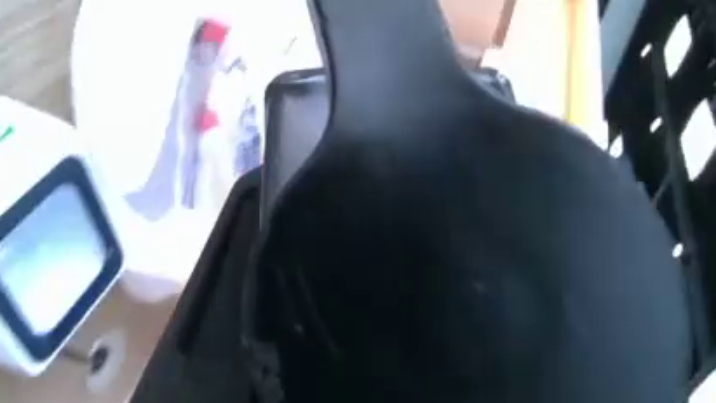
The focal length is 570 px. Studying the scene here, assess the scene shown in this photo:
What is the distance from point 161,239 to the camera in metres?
0.416

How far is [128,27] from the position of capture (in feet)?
1.034

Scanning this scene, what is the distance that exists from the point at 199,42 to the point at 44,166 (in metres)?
0.244

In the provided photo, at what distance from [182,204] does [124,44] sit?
20.2 cm

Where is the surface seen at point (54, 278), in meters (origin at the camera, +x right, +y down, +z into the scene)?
(-0.162, 0.041, 0.290)

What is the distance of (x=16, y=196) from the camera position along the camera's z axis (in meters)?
0.254

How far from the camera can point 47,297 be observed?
0.946ft

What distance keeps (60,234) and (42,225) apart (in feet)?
0.047

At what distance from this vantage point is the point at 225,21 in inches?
18.22

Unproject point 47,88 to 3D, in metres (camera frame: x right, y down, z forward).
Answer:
(-0.188, -0.069, 0.329)

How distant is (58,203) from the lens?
281 millimetres

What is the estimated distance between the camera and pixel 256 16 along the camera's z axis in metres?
0.449

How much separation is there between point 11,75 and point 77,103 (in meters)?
0.044

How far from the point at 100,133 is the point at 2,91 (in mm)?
59

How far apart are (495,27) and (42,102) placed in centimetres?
63.9

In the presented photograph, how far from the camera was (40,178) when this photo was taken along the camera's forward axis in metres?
0.264

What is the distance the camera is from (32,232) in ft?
0.880

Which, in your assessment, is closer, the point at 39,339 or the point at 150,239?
the point at 39,339

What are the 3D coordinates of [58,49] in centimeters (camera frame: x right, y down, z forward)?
(-18.0, -9.2, 32.8)
